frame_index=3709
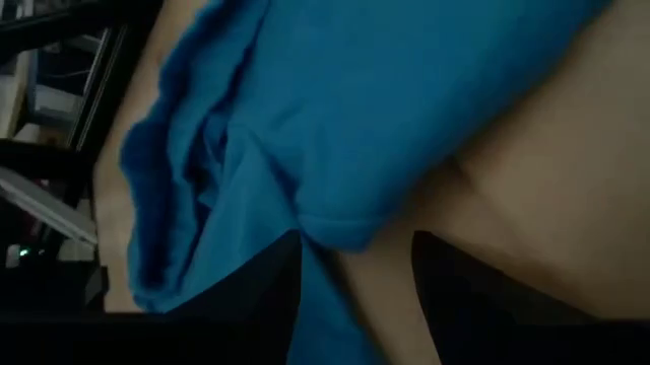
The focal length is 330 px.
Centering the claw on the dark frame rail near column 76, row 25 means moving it 9.5 inches to the left and 3.4 inches up.
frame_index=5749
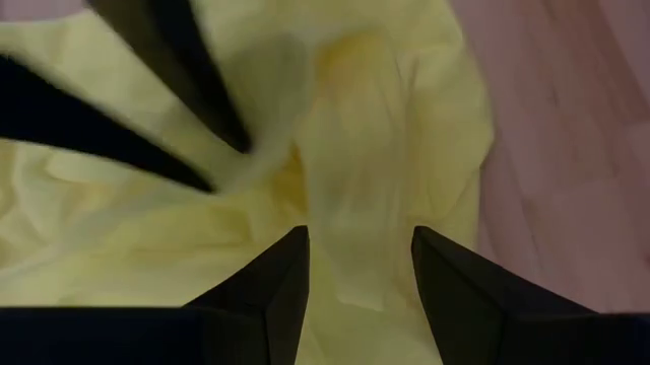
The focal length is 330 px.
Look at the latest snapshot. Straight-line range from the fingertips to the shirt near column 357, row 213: 2.0 inches.
